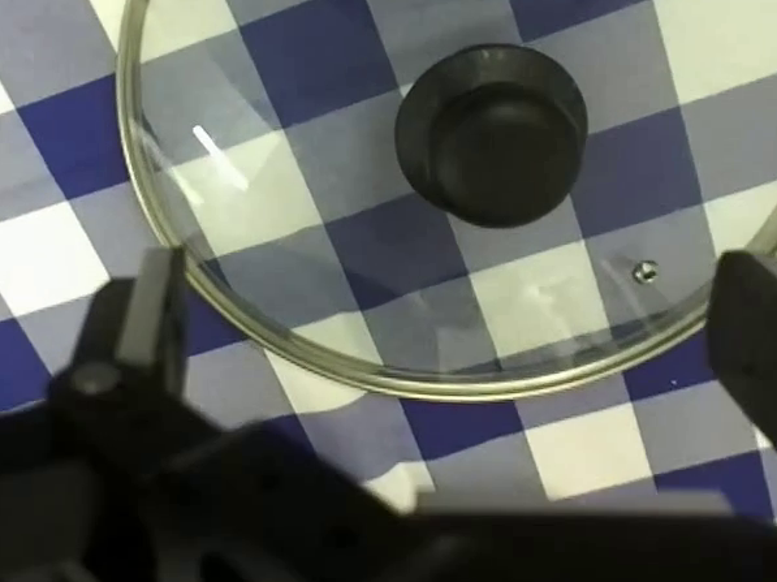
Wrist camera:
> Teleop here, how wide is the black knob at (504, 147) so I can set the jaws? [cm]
Probably around 5.5 cm.
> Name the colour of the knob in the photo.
The knob is black.
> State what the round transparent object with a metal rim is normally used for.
Covering a pot or pan.
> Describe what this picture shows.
A clear glass lid with a dark knob and a metal rim lies on a blue and white checked cloth, with dark gripper parts blurred in the foreground.
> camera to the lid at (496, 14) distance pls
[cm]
Roughly 31.4 cm from the viewpoint.
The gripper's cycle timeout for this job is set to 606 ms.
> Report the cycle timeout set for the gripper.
606 ms
